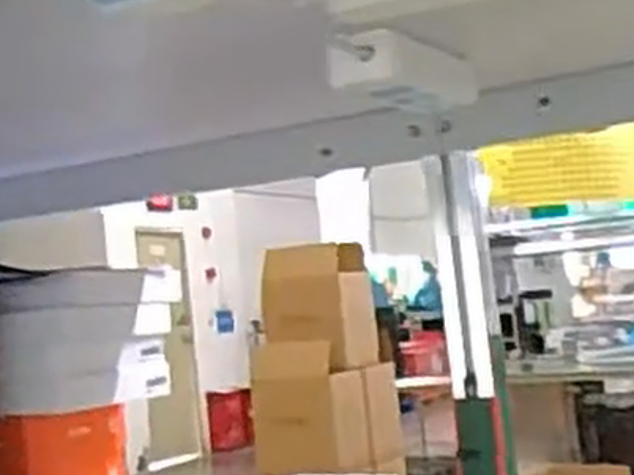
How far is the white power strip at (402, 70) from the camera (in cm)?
78.6
